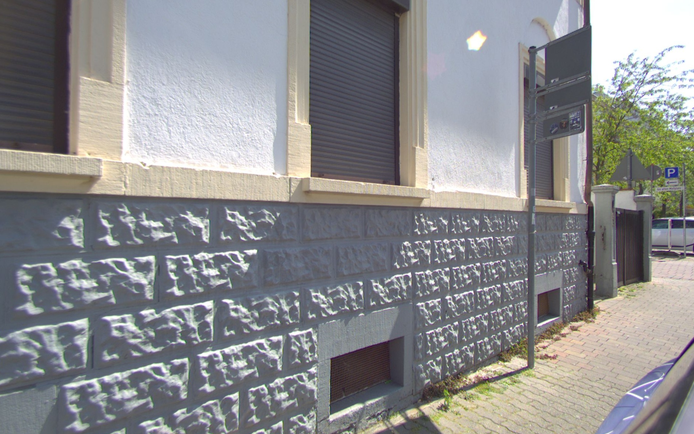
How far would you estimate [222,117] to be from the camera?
1887 mm

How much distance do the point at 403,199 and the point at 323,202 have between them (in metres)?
0.75

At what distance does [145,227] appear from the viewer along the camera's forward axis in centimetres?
162

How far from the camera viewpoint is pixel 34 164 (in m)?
1.34

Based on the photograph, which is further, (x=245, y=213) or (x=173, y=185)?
(x=245, y=213)

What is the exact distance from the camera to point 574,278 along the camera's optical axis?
8353 mm

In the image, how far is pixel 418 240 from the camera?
9.42 feet

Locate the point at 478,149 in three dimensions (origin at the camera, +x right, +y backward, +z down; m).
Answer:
(1.28, -3.58, -0.63)

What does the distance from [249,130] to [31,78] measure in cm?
94

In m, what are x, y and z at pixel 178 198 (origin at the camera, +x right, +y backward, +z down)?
(-0.79, -1.73, -0.09)

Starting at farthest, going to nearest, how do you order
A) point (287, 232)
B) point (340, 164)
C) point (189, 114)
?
point (340, 164) > point (287, 232) > point (189, 114)

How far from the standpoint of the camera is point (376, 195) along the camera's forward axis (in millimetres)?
2575

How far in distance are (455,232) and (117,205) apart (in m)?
2.56

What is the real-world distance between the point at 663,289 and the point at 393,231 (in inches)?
290

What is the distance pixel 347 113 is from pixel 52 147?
1.71 metres

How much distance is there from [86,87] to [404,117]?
2.14 meters

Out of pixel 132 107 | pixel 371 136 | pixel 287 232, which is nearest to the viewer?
pixel 132 107

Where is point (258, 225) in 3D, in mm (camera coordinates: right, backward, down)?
(-475, -1978, 46)

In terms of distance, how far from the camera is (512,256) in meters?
3.88

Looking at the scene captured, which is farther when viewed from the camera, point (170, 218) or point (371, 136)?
point (371, 136)

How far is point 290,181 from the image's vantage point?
213 cm

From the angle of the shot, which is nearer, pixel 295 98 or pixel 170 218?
pixel 170 218

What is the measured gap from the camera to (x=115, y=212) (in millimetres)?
1556
